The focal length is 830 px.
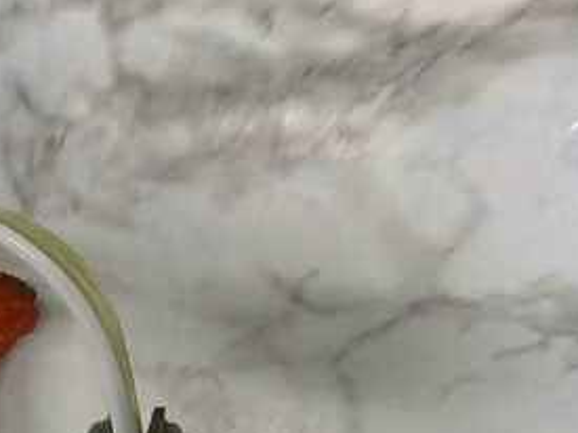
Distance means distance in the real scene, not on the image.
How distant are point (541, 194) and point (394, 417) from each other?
0.078 m

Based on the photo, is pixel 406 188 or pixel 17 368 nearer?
pixel 17 368

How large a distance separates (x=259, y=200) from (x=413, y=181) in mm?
48

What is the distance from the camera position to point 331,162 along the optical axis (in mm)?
264

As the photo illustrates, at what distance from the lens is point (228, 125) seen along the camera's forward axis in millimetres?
273

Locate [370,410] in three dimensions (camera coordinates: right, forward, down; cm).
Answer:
(2.6, 25.8, 6.1)

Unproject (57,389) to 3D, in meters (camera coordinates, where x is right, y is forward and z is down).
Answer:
(-0.045, 0.155, 0.034)

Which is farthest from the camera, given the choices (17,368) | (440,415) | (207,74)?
(207,74)

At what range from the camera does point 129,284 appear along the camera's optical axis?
0.282m

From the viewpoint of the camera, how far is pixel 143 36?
28.1 centimetres

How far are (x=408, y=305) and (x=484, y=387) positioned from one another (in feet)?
0.107

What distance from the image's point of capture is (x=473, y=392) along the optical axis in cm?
25.1

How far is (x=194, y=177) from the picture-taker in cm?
27.5

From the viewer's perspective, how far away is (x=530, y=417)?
0.808 ft

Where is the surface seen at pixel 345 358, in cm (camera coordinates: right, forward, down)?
(1.8, 26.1, 4.5)

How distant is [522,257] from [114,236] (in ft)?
0.431

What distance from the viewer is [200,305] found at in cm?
27.4

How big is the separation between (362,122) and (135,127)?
0.076 metres

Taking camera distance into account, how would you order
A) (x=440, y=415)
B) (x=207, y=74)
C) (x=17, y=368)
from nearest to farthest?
(x=17, y=368)
(x=440, y=415)
(x=207, y=74)

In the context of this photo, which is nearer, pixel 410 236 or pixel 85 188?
pixel 410 236

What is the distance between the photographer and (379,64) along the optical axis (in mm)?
260

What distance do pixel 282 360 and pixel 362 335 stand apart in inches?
1.07
